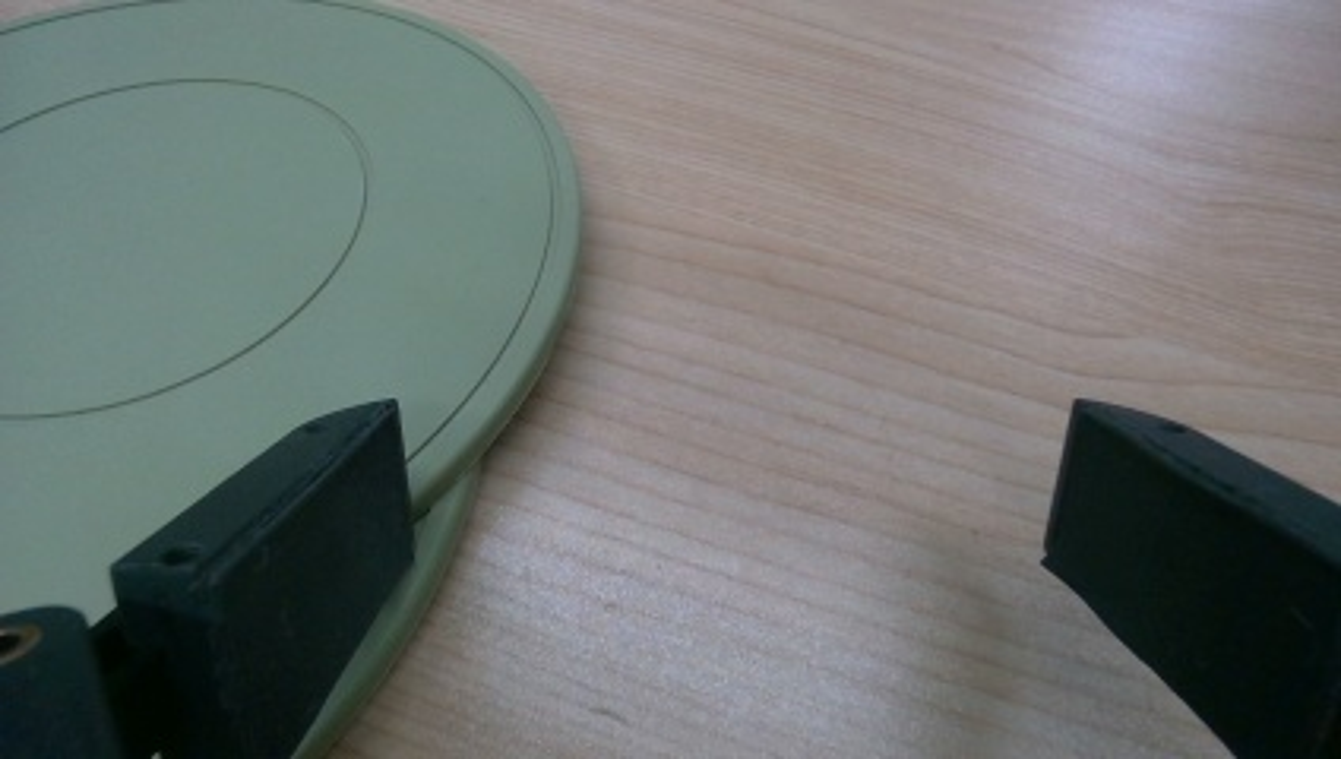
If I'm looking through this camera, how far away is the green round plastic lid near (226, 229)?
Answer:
12.2 centimetres
